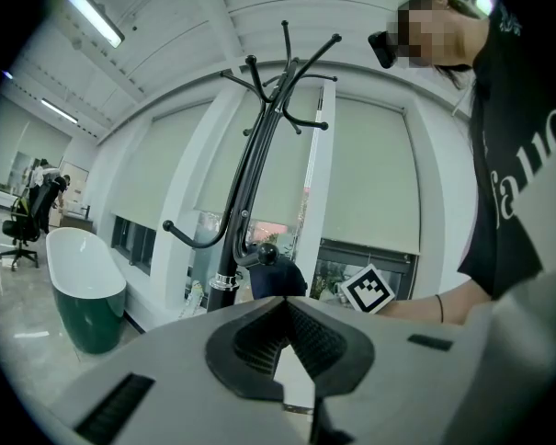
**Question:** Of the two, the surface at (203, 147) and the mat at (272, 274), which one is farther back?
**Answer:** not in frame

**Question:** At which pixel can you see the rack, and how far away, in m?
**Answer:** (255, 165), 0.254m

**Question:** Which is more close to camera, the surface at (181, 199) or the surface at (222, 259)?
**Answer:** surface at (222, 259)

